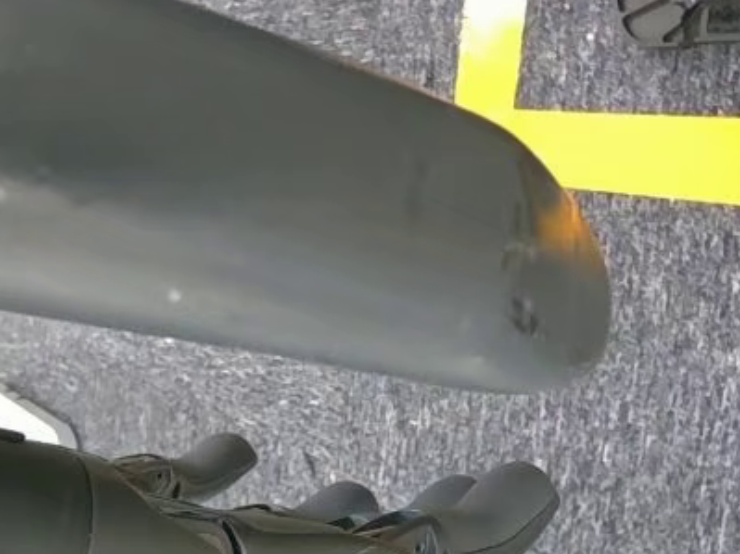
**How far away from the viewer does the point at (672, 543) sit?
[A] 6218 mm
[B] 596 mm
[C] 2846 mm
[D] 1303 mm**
B

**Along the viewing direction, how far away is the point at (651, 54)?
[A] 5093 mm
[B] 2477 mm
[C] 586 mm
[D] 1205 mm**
C

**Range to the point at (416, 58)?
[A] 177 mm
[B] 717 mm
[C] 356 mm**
B

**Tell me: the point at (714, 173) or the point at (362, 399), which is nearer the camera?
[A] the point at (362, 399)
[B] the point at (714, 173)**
B

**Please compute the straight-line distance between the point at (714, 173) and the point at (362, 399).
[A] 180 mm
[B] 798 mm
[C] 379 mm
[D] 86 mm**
C

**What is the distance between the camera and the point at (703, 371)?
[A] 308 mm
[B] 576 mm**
B

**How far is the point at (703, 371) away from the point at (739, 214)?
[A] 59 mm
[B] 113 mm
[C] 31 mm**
B

